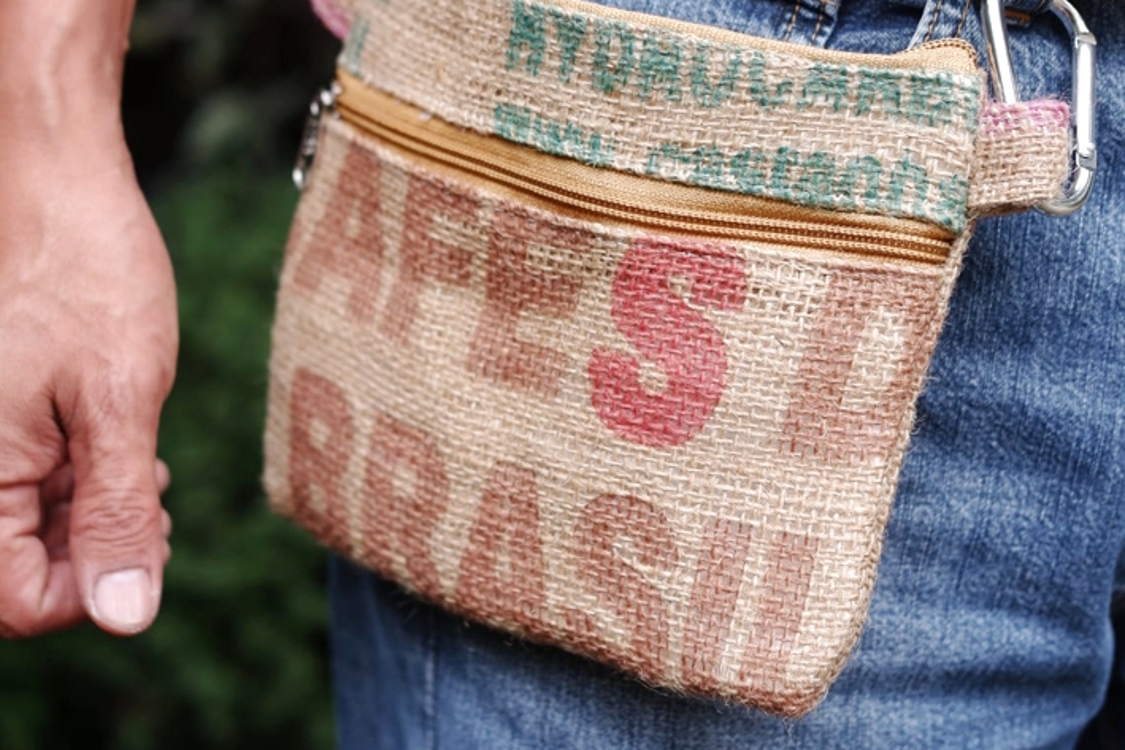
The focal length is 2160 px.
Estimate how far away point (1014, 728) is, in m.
0.640
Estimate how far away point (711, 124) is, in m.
0.579
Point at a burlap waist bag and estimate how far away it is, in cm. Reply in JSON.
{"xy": [621, 316], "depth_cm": 59.2}
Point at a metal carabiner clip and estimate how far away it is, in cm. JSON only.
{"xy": [1079, 91], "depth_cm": 57.8}
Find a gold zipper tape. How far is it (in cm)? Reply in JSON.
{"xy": [630, 187], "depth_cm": 58.8}
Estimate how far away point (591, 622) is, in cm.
60.1
